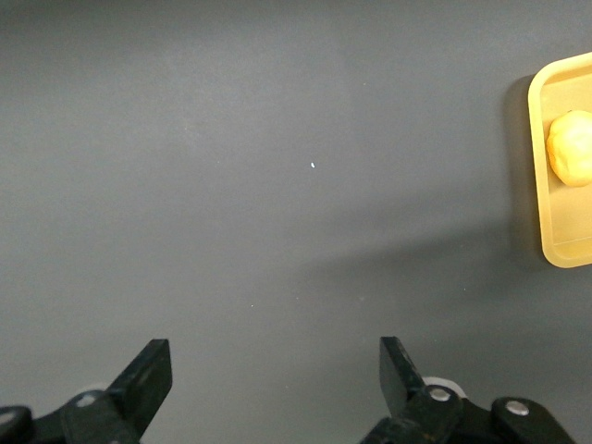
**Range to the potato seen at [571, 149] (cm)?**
42.4cm

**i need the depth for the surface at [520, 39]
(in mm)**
439mm

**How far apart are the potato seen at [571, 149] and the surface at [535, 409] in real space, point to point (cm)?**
44.2cm

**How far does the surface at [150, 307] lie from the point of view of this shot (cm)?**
52.8cm

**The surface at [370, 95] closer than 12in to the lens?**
no

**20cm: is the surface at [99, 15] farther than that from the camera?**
yes

